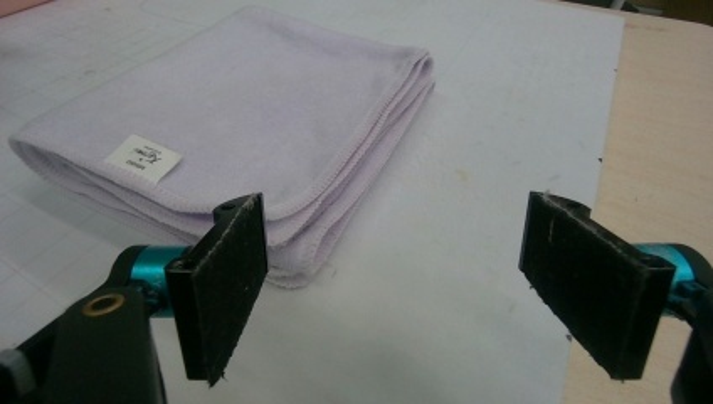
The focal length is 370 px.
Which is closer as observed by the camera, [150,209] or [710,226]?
[150,209]

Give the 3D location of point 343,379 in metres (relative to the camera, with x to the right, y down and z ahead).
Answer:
(-0.005, 0.069, 0.141)

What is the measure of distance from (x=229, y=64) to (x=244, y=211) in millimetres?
179

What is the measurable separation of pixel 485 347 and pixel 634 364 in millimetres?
86

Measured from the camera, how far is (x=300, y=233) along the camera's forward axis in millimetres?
162

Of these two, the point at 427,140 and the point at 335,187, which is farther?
the point at 427,140

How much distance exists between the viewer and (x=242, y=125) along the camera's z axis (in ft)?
0.661

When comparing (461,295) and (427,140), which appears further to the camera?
(427,140)

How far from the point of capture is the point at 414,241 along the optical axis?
184 millimetres

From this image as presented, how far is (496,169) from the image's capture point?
22.0 centimetres

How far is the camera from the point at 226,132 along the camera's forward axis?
197 mm

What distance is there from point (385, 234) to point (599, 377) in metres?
0.107

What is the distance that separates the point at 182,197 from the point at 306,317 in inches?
2.97

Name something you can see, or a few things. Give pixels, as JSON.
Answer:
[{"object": "small white label", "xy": [143, 155]}]

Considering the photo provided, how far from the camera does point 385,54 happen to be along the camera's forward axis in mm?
241

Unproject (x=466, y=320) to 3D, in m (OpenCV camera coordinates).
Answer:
(0.047, 0.051, 0.156)

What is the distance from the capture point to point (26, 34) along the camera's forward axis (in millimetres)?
351

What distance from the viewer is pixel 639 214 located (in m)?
0.202
